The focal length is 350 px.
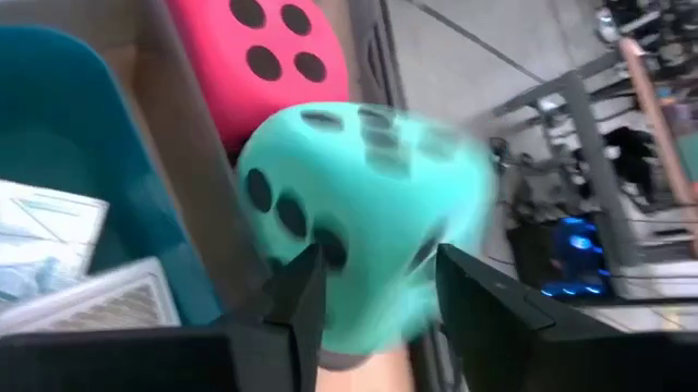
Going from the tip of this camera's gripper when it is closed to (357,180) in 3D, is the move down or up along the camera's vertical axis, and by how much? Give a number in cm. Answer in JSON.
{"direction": "up", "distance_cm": 2.4}

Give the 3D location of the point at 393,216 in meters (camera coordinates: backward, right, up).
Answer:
(-0.099, 0.012, -0.005)

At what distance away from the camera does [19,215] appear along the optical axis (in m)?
0.133

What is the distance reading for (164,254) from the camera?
0.147 metres

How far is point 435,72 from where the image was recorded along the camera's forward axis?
2.284 meters

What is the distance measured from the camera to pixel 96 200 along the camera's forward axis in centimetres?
15.0

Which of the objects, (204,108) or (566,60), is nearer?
(204,108)

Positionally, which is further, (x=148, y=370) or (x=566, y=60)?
(x=566, y=60)

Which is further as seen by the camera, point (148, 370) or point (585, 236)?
point (585, 236)

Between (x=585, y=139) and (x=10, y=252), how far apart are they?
99.33 inches

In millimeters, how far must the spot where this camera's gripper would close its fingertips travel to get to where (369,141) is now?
38

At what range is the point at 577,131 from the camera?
214.7 centimetres

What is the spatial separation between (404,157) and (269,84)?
0.070 metres

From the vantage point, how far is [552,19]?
3.996 m

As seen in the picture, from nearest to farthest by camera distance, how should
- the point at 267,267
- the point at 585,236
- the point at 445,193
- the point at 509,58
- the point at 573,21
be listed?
the point at 445,193
the point at 267,267
the point at 585,236
the point at 509,58
the point at 573,21

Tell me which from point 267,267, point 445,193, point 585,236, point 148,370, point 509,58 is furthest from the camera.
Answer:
point 509,58

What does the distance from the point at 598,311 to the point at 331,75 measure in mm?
2683

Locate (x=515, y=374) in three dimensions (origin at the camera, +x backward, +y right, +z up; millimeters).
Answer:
(-65, 30, -33)

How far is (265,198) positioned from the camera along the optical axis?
0.408 ft

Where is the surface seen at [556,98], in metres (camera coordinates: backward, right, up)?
(-2.600, 1.519, 0.743)

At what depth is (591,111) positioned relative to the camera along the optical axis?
6.924ft

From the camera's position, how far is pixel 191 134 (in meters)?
0.146

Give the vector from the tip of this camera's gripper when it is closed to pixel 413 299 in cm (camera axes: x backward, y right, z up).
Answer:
(-0.4, 0.9, -1.4)

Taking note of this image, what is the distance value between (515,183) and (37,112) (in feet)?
8.980

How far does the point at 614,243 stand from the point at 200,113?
233.3 cm

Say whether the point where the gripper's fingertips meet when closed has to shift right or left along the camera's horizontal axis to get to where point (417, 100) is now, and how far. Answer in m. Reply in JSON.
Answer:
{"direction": "right", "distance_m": 0.373}

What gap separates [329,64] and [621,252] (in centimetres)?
228.4
